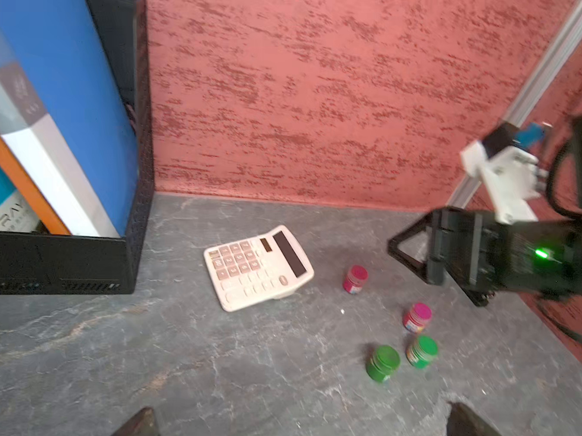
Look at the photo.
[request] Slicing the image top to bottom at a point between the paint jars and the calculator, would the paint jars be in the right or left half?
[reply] right
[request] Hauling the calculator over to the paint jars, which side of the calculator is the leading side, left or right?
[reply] right
